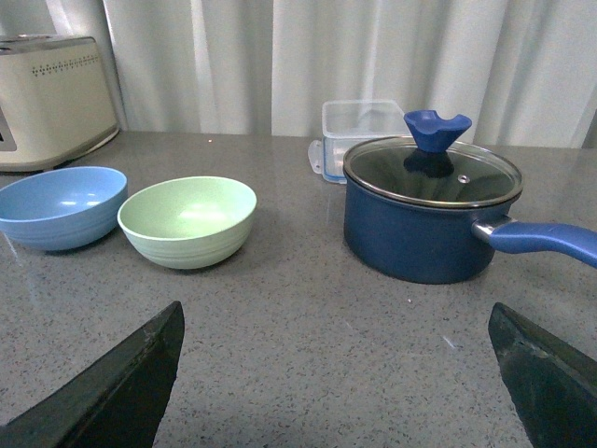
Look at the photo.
To get the handle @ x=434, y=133 out of the picture by the longest sideways route, do I slide it right or left?
(A) right
(B) left
Answer: B
To get closer to the handle, which way should the gripper slide sideways in the camera's view, right or left?
(A) right
(B) left
Answer: A
